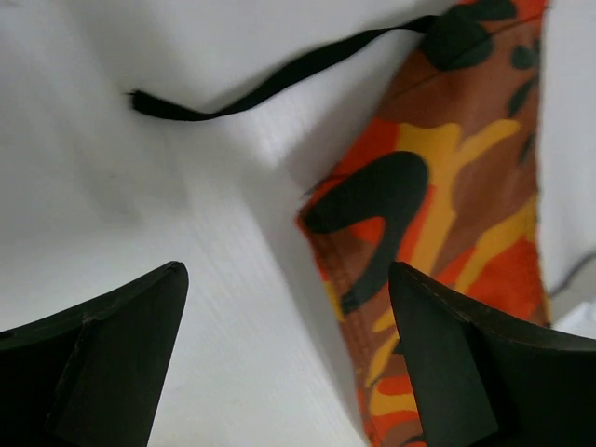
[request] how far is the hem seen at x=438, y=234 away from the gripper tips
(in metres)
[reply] About 0.117m from the hem seen at x=438, y=234.
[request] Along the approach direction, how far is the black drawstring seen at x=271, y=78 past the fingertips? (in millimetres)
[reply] 72mm in the pointing direction.
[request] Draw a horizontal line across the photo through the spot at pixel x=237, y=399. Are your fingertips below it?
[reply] No.
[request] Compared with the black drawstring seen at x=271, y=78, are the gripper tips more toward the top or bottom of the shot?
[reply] The gripper tips are nearer the bottom of the shot than the black drawstring seen at x=271, y=78.
